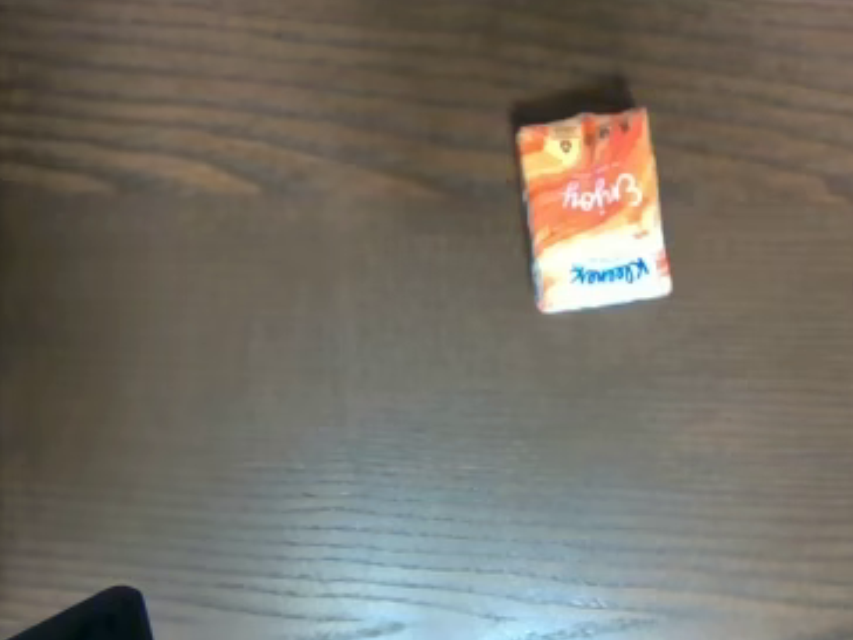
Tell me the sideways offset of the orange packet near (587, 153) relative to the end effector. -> Right 2.9 cm.
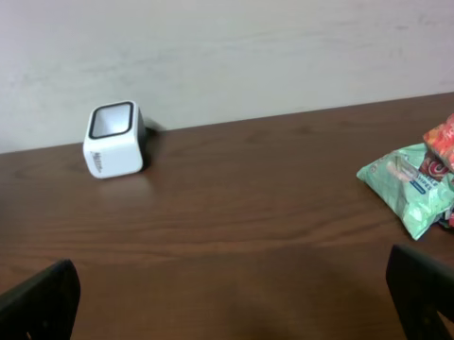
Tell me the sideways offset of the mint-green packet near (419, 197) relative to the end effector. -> Right 18.8 cm.
